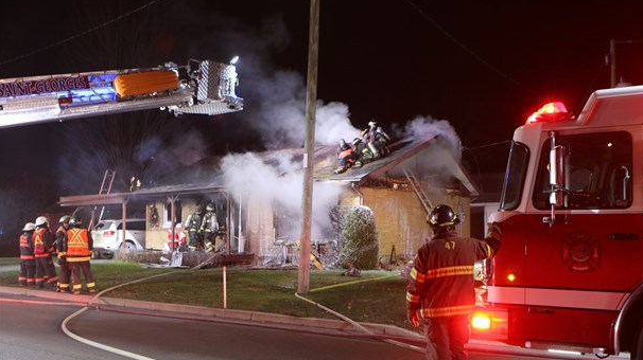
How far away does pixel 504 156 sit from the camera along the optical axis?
129 ft

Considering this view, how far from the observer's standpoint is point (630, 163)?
4732 millimetres

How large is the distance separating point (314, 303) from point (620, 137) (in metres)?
7.10

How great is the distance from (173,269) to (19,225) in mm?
25844

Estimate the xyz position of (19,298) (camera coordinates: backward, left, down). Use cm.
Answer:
(-1354, 697, 273)

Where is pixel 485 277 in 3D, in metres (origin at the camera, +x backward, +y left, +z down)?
(-5.16, -1.45, 0.87)

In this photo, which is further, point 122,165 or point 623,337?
point 122,165

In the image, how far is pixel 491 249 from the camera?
16.0 ft

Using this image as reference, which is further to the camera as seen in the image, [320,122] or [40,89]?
[320,122]

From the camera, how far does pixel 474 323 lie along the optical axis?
16.3 feet

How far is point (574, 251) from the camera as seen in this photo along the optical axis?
4.79 metres

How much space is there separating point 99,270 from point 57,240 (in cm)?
474

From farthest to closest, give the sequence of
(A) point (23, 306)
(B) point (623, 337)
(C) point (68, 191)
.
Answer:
(C) point (68, 191) → (A) point (23, 306) → (B) point (623, 337)

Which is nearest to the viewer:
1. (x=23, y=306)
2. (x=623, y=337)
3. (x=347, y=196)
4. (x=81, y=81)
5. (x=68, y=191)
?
(x=623, y=337)

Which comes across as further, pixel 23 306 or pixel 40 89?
pixel 23 306

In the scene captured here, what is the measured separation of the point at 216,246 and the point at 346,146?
19.8ft

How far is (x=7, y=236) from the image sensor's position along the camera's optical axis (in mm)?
37360

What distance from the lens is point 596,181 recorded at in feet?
16.0

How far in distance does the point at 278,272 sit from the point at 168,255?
526 centimetres

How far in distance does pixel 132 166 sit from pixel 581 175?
33627mm

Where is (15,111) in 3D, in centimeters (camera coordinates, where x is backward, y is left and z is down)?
(-827, 432, -97)

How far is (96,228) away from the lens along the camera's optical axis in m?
25.2

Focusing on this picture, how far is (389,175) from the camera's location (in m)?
19.7
